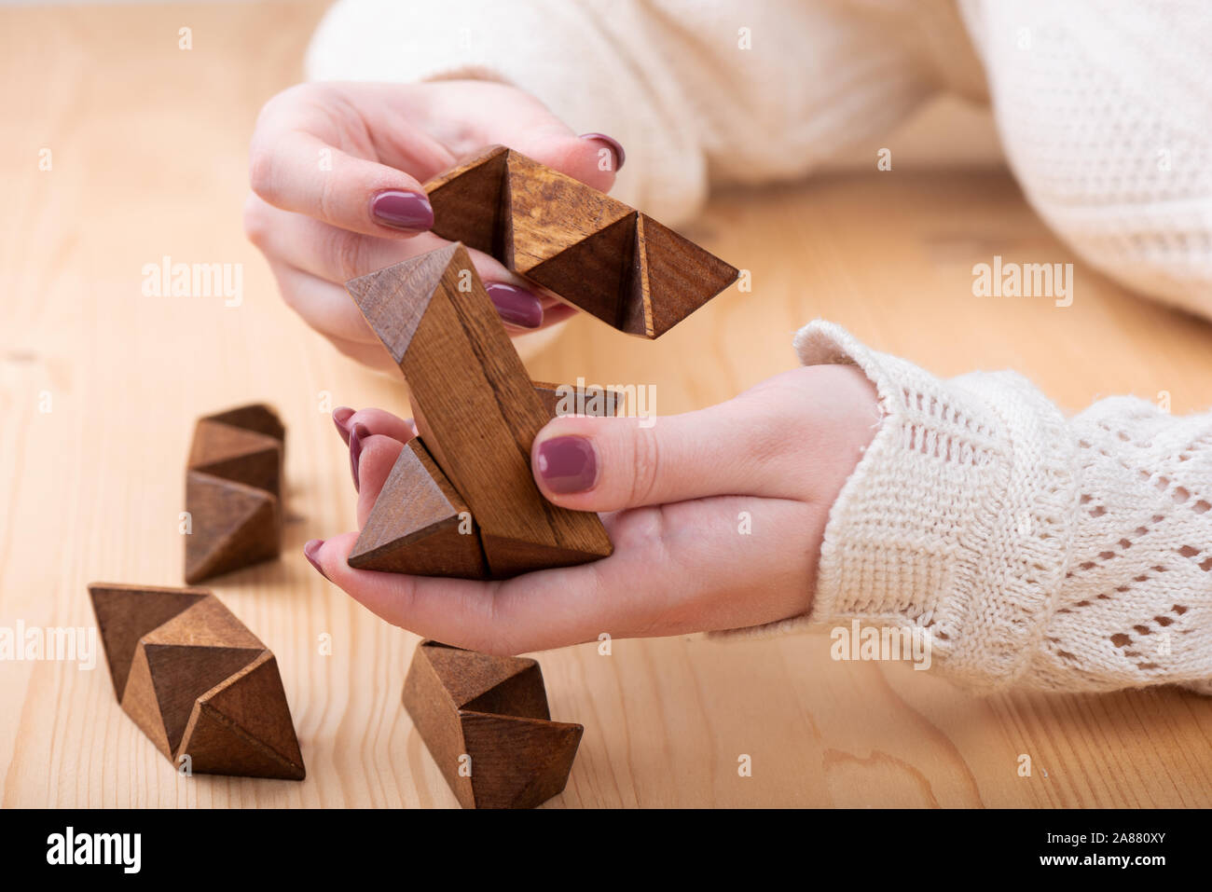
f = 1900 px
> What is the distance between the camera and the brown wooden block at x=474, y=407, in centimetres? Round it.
It's 43 centimetres away.
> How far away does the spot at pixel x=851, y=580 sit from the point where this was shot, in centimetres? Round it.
The camera is 46 centimetres from the spot at pixel x=851, y=580.
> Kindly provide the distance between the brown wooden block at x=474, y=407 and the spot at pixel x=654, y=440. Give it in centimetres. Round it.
I'd say 4 centimetres.
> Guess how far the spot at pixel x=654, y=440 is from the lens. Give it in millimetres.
438 millimetres.
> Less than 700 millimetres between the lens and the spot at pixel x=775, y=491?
yes
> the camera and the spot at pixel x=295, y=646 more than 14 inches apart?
yes
